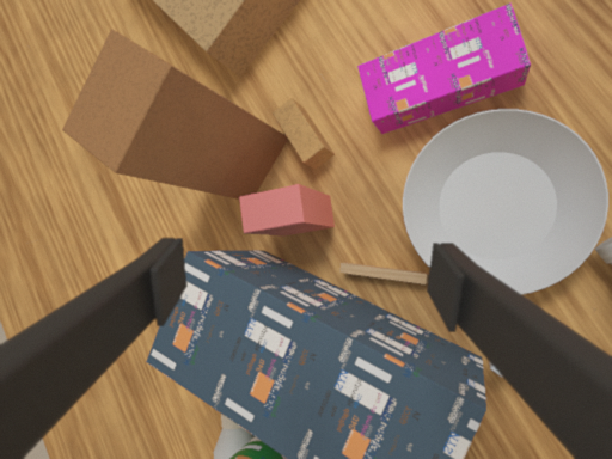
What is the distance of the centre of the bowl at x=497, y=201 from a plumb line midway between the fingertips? approx. 8.7 centimeters
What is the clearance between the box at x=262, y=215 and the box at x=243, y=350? approx. 2.4 centimeters
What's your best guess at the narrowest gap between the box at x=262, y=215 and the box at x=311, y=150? approx. 3.1 centimeters
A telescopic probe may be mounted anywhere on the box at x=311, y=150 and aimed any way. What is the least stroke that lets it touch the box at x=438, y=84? approx. 5.3 centimeters
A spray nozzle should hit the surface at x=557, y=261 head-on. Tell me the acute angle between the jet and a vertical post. approx. 53 degrees
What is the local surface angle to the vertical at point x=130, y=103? approx. 90 degrees
